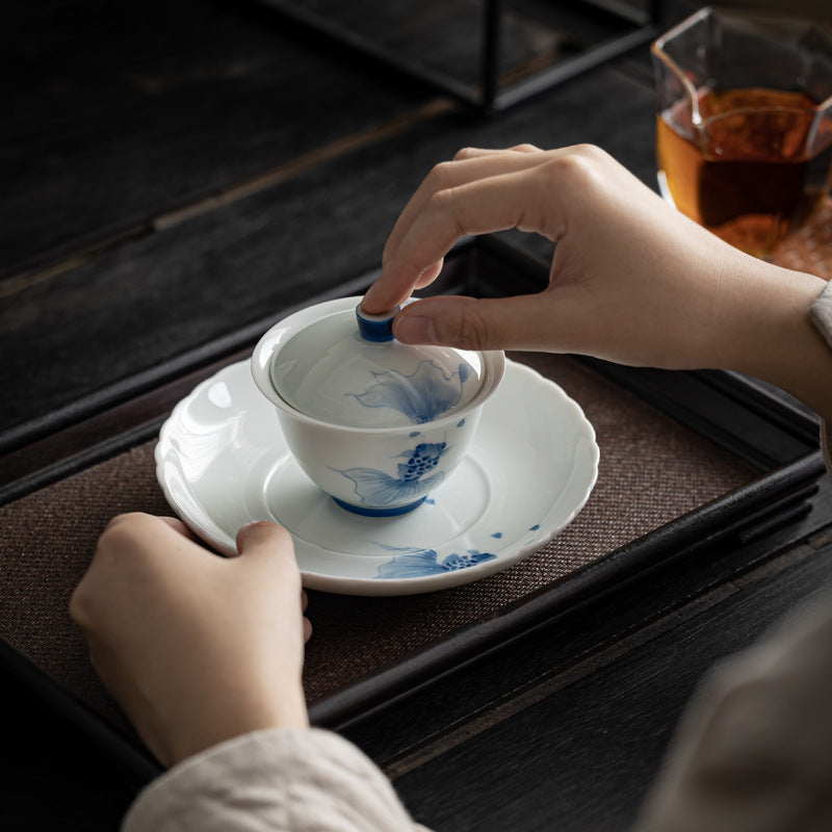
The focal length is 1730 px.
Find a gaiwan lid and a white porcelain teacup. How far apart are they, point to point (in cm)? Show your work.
Gaiwan lid: pixel (371, 373), depth ≈ 60.7 cm
White porcelain teacup: pixel (370, 404), depth ≈ 60.4 cm
Gap in the image plane ≈ 1.1 cm
Depth gap = 60.7 − 60.4 = 0.3 cm
Total distance = √(gap in the image plane² + depth gap²) = √(1.1² + 0.3²) = 1.1 cm
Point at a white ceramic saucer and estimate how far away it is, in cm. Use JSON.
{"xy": [384, 551], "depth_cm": 62.2}
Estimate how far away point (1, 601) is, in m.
0.62
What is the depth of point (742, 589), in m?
0.63
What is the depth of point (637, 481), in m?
0.67
